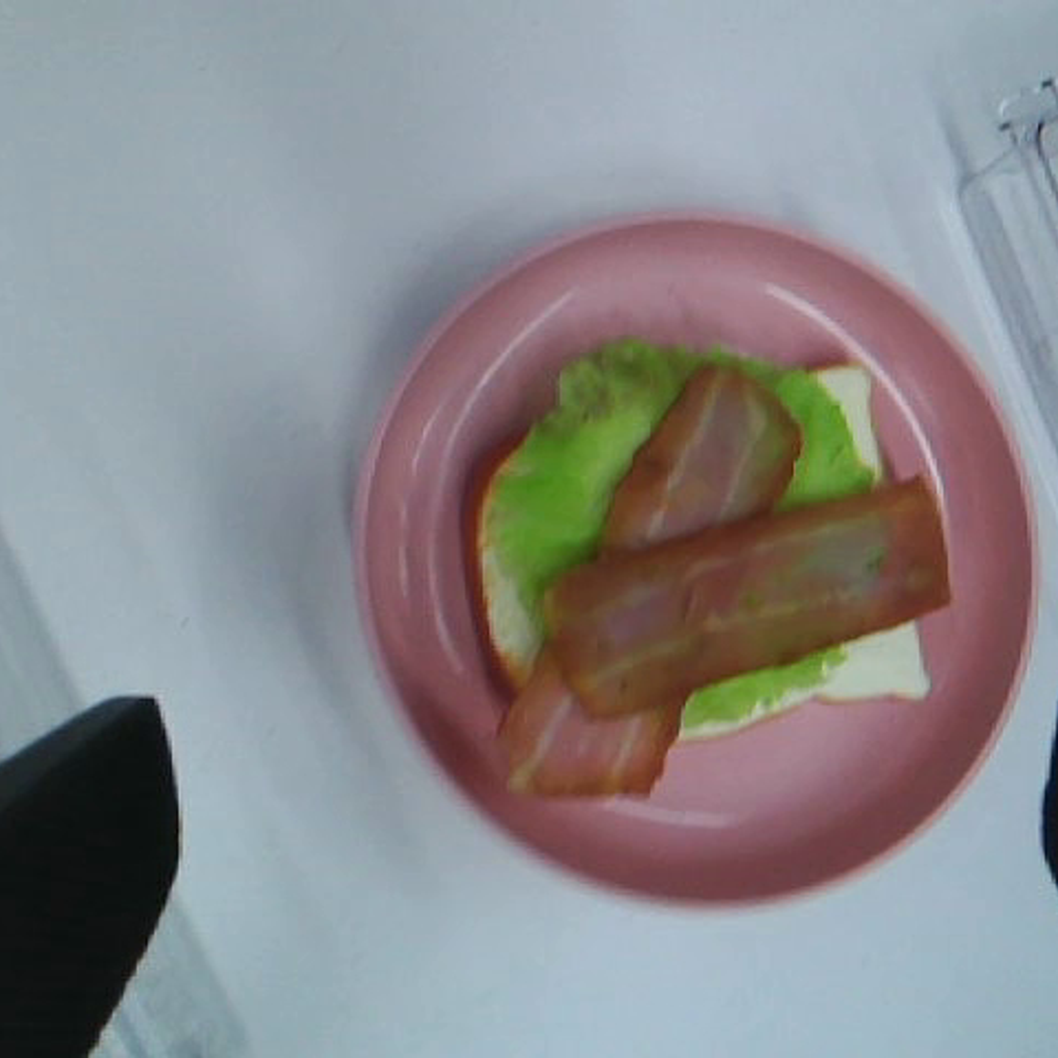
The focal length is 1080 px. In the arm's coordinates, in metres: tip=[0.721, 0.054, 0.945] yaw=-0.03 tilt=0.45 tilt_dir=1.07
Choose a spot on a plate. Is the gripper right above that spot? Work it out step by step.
Plate: pixel (794, 803)
Where the gripper would land: (446, 609)
Gap right in the image: about 0.111 m
Gap up in the image: about -0.061 m
Image right, in the arm's axes = (cos(yaw), sin(yaw)) = (cos(-0.03), sin(-0.03)) = (1.000, -0.030)
Image up, in the arm's axes = (-sin(yaw), cos(yaw)) = (0.030, 1.000)
Move = gap right * image right + gap up * image up = 0.111 * (1.000, -0.030) + (-0.061) * (0.030, 1.000) = (0.109, -0.064) m
New position = tip + move = (0.721, 0.054) + (0.109, -0.064) = (0.830, -0.010) m
Distance to move = sqrt(0.109^2 + (-0.064)^2) = 0.126 m
Lined up (within 0.02 m)? 0.126 >= 0.02, so no
